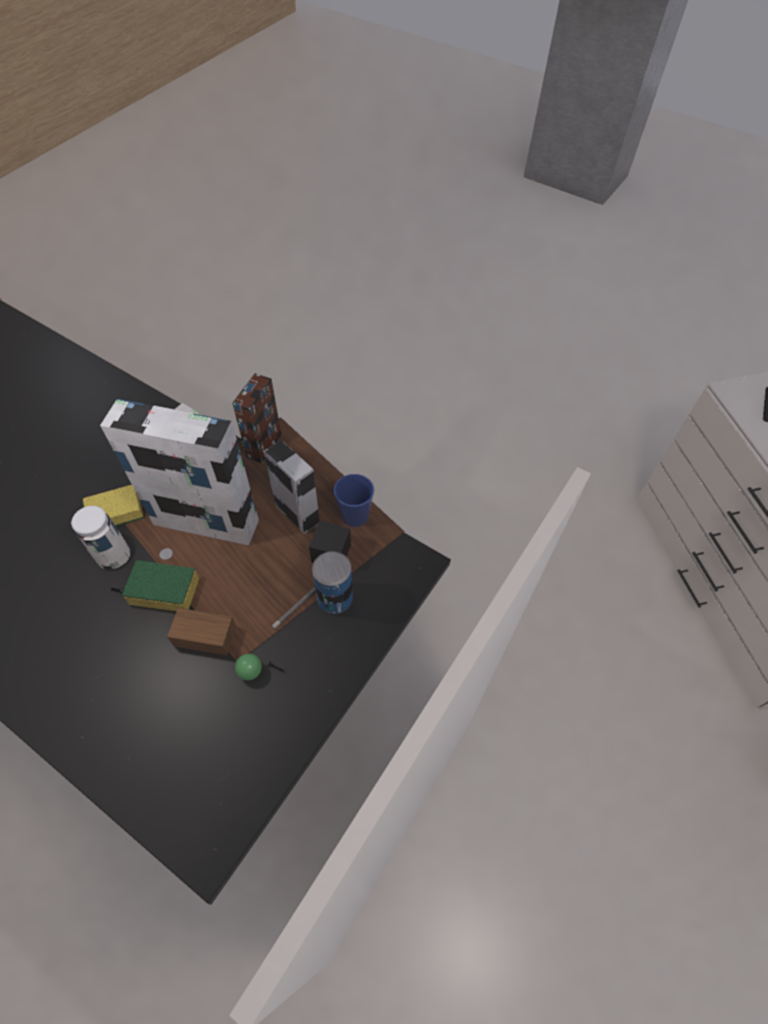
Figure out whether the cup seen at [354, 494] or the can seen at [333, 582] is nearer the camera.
It looks like the can is nearer.
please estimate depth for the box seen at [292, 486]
3.7 ft, roughly.
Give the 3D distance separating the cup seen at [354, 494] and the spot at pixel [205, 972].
roughly 4.3 ft
